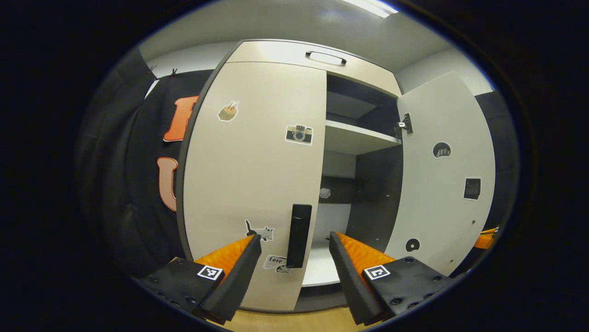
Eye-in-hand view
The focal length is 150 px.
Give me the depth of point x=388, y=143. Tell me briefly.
Point x=388, y=143 lies at roughly 13.7 inches from the camera.
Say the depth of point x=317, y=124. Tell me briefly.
From the lens, point x=317, y=124 is about 10.0 inches away.
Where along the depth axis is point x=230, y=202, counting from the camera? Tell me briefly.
The distance from the camera to point x=230, y=202 is 8.9 inches.
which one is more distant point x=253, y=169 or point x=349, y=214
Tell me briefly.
Looking at point x=253, y=169 and point x=349, y=214, the one further back is point x=349, y=214.
